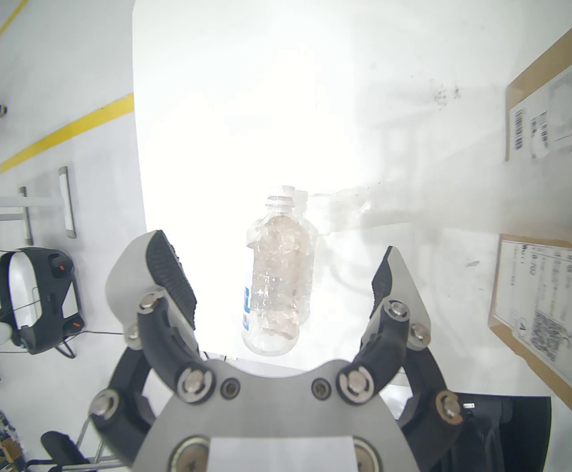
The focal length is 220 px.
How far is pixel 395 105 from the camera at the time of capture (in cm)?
21.1

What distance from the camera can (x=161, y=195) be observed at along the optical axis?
0.32m

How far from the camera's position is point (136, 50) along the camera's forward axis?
30.6cm

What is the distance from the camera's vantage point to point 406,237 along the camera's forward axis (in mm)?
223

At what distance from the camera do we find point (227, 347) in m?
0.31

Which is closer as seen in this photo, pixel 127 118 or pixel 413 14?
pixel 413 14

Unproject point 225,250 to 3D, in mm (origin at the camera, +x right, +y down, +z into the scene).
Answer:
(-72, 17, 295)

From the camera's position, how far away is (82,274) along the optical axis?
139.1 cm

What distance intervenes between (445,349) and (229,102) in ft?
1.27

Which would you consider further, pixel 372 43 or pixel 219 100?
pixel 219 100

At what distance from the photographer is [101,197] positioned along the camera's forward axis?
1.26 meters

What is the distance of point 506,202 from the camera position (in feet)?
0.62

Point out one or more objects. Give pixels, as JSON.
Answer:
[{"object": "headset", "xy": [40, 298]}]

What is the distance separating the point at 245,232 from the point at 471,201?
0.816ft

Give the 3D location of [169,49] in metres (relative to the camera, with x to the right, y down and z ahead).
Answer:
(-0.156, -0.270, 0.287)

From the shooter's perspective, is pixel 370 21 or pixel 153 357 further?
pixel 370 21

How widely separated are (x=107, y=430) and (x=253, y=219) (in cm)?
23.5

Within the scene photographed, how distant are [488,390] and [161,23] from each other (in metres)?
0.64
